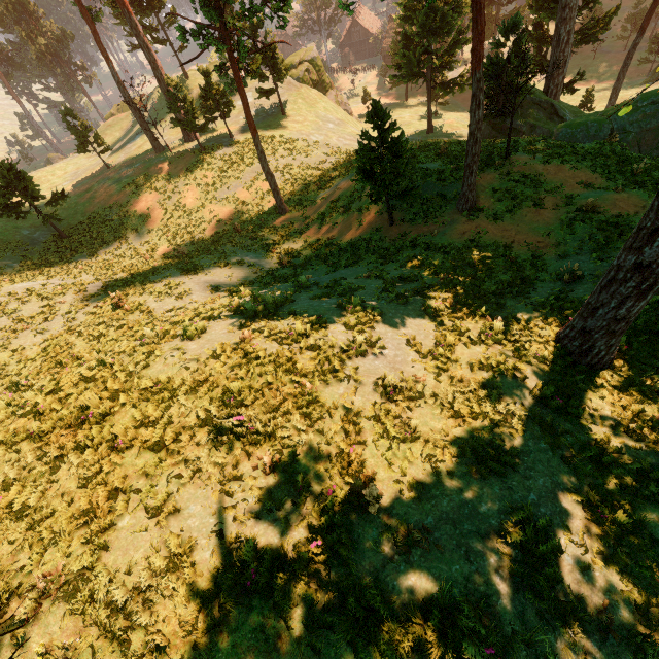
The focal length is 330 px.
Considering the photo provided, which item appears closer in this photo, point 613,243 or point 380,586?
point 380,586

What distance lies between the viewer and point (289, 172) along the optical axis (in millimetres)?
30406

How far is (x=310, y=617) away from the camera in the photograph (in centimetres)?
433

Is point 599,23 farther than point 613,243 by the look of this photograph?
Yes

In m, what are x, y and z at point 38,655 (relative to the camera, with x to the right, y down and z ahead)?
(-3.59, 4.03, 4.07)

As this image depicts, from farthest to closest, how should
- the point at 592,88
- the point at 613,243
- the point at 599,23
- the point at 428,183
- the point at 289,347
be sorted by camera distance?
the point at 592,88
the point at 599,23
the point at 428,183
the point at 613,243
the point at 289,347

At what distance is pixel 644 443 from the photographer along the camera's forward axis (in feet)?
22.8

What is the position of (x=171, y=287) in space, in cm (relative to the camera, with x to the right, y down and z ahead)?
(-787, -208, 1641)

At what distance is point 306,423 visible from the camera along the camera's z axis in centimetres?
653

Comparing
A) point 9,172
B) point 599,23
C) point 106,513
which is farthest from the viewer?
point 599,23

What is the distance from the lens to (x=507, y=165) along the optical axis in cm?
1814

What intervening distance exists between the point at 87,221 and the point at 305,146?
72.4 ft

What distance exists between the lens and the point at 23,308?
1709 centimetres

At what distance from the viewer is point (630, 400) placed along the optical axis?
7.81 m

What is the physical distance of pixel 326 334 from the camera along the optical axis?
838cm

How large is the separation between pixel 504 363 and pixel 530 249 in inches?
327

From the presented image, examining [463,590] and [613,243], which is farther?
[613,243]

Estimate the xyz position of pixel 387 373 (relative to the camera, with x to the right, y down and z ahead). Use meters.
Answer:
(1.38, 1.04, 7.82)

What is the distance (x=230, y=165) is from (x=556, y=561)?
34535 millimetres

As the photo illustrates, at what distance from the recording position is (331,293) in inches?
471

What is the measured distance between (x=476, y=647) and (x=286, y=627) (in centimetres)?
232

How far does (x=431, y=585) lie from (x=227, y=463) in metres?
3.72

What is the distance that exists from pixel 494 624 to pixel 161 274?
2081 centimetres
